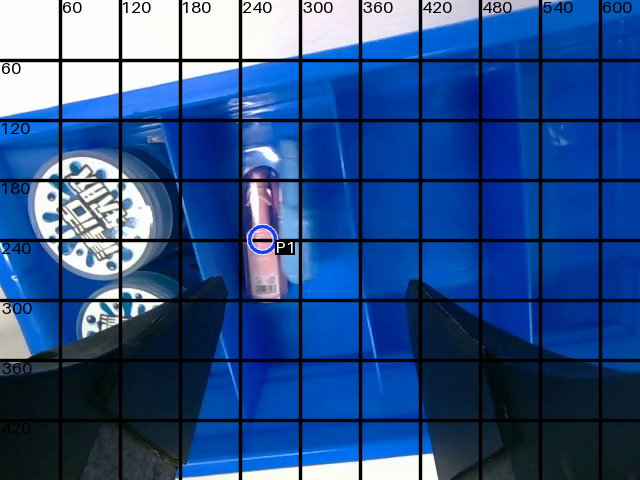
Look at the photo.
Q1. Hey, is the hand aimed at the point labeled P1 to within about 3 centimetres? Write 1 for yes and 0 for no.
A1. 0

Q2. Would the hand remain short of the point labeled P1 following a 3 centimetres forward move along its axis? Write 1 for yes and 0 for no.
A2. 1

